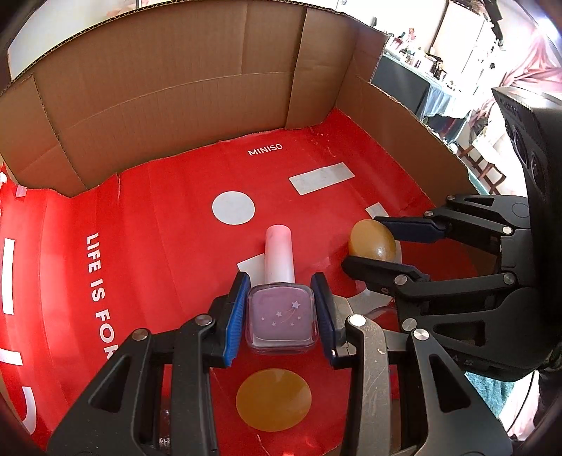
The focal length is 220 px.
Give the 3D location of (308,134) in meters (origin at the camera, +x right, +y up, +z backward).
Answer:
(0.033, 0.097, -0.221)

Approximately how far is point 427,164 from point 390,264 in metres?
0.107

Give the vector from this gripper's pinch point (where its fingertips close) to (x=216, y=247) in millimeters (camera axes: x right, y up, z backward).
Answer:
(-41, 19, -8)

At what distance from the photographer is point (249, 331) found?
91 mm

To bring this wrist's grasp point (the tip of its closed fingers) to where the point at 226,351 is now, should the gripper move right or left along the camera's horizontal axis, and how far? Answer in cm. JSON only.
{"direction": "left", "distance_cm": 1.8}

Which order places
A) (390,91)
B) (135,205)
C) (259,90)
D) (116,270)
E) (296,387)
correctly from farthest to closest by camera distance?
(390,91) > (259,90) > (135,205) > (116,270) > (296,387)

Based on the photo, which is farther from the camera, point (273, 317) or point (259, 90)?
point (259, 90)

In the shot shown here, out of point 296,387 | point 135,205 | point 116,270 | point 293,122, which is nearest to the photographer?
point 296,387

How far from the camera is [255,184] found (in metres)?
0.174

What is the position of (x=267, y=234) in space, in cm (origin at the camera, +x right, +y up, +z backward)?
(-0.8, -0.7, -14.1)

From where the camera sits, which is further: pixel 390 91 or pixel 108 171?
pixel 390 91

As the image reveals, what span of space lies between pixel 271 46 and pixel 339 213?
0.151 metres

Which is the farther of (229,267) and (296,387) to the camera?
(229,267)

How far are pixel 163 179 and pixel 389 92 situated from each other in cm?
118.4

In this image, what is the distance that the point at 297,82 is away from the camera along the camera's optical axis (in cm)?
17.3

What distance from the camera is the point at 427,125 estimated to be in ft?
5.086

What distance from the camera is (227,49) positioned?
12.0 centimetres

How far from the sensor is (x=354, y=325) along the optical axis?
0.069 metres

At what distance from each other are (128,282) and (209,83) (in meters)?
0.158

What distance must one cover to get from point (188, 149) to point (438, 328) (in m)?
0.224

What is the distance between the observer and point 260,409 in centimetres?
7.5

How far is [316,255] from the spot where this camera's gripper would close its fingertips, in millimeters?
34

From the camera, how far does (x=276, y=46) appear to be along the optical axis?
5.23 inches

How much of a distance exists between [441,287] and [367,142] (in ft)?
0.552

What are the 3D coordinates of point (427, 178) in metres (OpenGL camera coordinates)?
(0.132, 0.040, -0.157)

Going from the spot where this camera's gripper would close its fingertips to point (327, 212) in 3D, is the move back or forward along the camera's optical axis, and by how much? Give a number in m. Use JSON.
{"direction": "forward", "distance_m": 0.041}

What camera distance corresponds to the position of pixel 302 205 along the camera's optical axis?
6.75 inches
